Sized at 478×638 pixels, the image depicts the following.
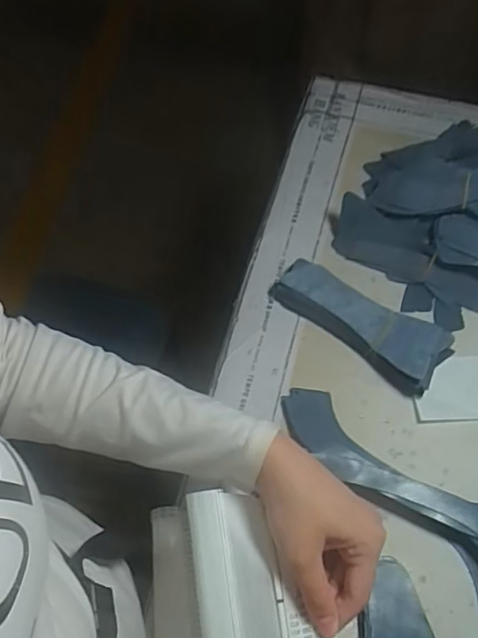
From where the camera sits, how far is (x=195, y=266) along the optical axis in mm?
2413

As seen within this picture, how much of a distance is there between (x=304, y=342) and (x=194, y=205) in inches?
73.22

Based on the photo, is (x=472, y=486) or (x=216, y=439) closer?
(x=216, y=439)

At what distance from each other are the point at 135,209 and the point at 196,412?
7.012 ft

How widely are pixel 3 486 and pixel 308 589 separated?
0.662ft

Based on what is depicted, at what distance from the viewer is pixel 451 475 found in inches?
19.25

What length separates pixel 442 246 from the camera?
1.905ft

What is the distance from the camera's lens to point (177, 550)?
17.02 inches

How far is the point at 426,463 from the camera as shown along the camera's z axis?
49.7 cm

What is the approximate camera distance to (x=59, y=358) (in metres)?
0.38

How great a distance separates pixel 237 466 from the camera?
34.8 cm

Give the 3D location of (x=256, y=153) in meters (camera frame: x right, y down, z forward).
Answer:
(0.062, -0.554, 2.202)

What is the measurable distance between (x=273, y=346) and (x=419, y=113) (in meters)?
0.36

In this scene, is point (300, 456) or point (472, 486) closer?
point (300, 456)

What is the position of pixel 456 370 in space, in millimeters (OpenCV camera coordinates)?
(209, 55, 546)

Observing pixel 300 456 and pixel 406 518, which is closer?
pixel 300 456

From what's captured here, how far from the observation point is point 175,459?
1.191 feet

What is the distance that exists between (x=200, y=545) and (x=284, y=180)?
0.44 meters

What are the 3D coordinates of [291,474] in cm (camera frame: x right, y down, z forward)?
(3.2, 9.7, 33.2)

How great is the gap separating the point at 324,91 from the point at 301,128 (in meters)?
0.06

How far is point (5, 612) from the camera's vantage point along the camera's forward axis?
17.4cm
